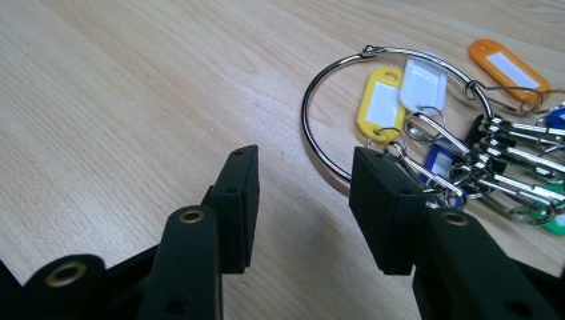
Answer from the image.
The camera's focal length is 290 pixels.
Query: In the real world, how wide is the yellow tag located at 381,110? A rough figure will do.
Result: 2 centimetres
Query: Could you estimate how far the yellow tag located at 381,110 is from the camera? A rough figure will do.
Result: 14 centimetres
